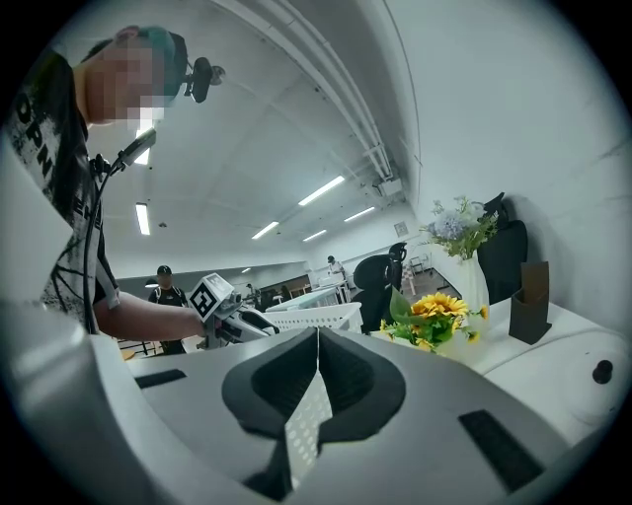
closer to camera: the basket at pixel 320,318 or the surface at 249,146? the basket at pixel 320,318
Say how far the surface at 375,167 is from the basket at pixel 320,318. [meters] 3.229 m
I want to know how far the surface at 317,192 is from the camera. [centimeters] 318.3 cm
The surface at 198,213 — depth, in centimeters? 363.8 cm
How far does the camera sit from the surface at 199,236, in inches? 167.4 in
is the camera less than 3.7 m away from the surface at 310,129 yes
